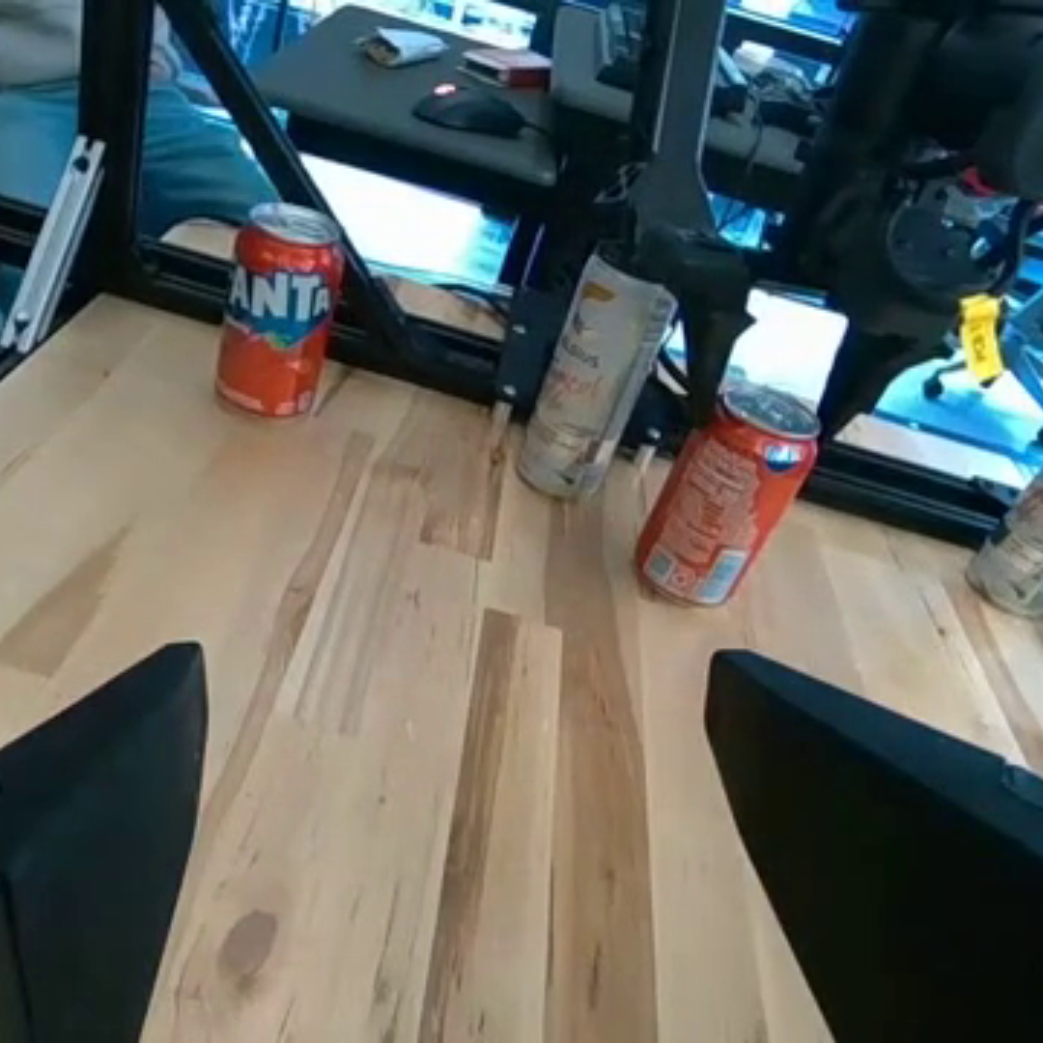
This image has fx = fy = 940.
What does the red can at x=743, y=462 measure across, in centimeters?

6.2 centimeters, roughly.

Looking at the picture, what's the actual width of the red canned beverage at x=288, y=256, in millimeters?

My estimate is 61 millimeters.

